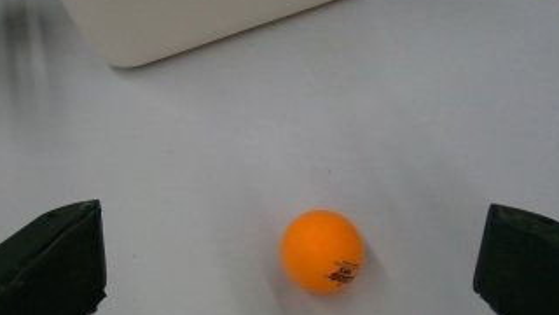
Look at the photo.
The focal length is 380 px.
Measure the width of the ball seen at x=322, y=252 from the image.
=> About 3.9 centimeters, judging by the image.
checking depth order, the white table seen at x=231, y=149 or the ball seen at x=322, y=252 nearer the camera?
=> The ball is closer to the camera.
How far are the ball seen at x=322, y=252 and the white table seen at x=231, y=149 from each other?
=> ~10.7 centimeters
